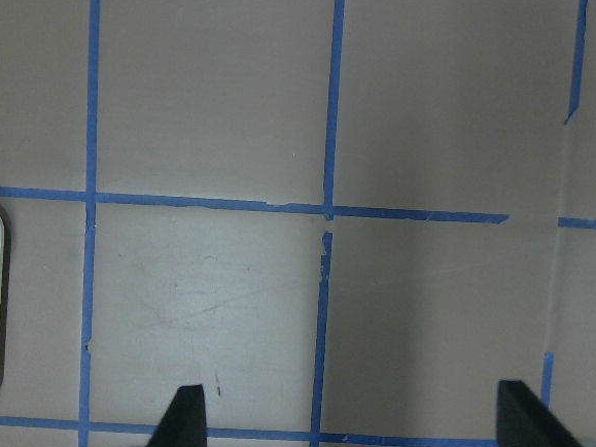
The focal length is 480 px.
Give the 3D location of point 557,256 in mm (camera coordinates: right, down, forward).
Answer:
(268, 35, 486)

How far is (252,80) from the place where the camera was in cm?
47.7

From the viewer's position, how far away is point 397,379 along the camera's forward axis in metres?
0.497

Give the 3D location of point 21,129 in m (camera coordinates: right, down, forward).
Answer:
(-0.276, -0.094, 0.483)

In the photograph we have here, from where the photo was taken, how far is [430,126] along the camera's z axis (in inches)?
18.84

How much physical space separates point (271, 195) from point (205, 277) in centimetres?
10.8

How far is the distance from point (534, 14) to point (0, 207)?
571mm

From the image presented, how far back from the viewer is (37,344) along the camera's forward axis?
499 millimetres

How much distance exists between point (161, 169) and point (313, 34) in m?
0.203

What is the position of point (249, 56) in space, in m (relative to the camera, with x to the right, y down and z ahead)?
(-0.048, -0.166, 0.476)

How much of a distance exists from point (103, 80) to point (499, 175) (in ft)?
1.343

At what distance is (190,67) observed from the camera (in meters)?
0.477

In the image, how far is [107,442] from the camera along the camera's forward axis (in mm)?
505

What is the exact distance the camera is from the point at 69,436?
19.89 inches

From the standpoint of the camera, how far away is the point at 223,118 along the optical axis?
480 mm

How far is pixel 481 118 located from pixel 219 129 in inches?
10.39

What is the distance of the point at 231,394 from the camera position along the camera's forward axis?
1.642 ft

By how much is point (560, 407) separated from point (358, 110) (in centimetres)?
37.7
